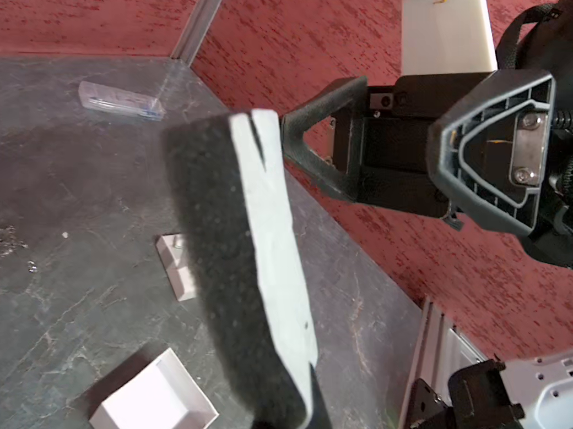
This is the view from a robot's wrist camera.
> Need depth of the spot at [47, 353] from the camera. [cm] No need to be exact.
Roughly 33 cm from the viewpoint.
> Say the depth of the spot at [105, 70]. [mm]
619 mm.
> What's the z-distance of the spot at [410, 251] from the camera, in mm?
Estimated at 760 mm.
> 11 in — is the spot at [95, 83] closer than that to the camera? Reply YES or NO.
NO
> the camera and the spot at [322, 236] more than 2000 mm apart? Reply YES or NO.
NO
